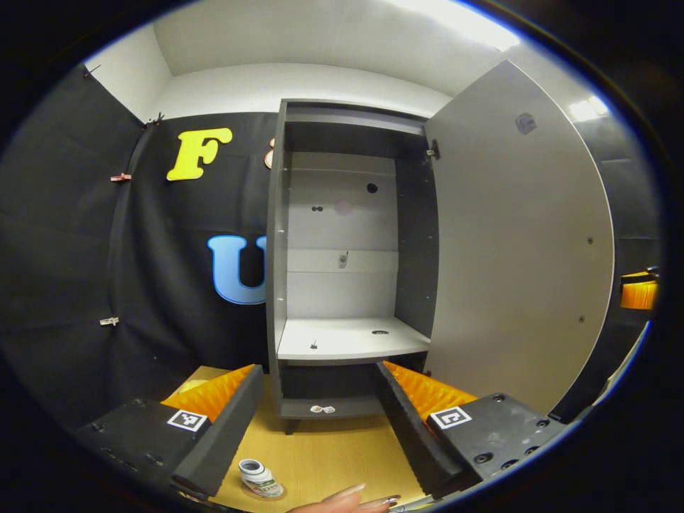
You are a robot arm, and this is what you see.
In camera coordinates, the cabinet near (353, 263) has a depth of 0.754 m.
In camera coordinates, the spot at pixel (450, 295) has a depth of 0.440 m.
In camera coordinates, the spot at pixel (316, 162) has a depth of 0.734 m.
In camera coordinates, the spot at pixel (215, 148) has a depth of 0.829 m.
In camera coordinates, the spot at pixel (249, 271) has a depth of 0.877 m.
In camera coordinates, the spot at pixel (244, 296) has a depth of 0.865 m.
